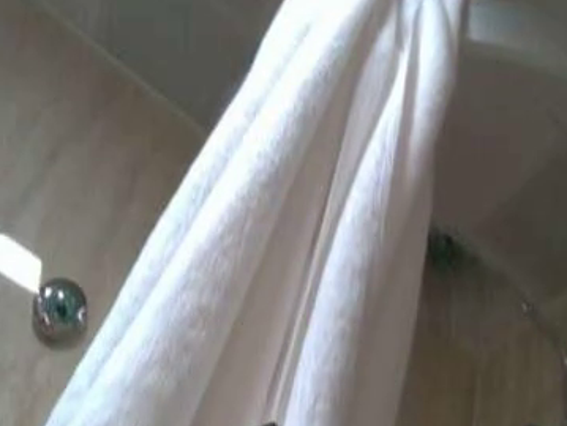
**Question:** Please tell me the depth of the hanging towel seen at x=292, y=276 as seen from the camera. Use centimetres. Use a full sentence.
**Answer:** The depth at the hanging towel seen at x=292, y=276 is 36.4 centimetres.

**Question:** Please tell me the depth of the point at x=542, y=240 as seen from the camera. Use centimetres. Use a full sentence.
**Answer:** The depth at the point at x=542, y=240 is 111.8 centimetres.

**Question:** Please tell me the depth of the point at x=559, y=153 as seen from the camera. Use centimetres. Use a full sentence.
**Answer:** The depth at the point at x=559, y=153 is 99.1 centimetres.

**Question:** Please tell me the depth of the point at x=551, y=171 as seen from the camera. Use centimetres. Use a full sentence.
**Answer:** The depth at the point at x=551, y=171 is 101.8 centimetres.

**Question:** Please tell me the depth of the point at x=515, y=360 as seen from the camera. Use centimetres. Use a full sentence.
**Answer:** The depth at the point at x=515, y=360 is 126.7 centimetres.

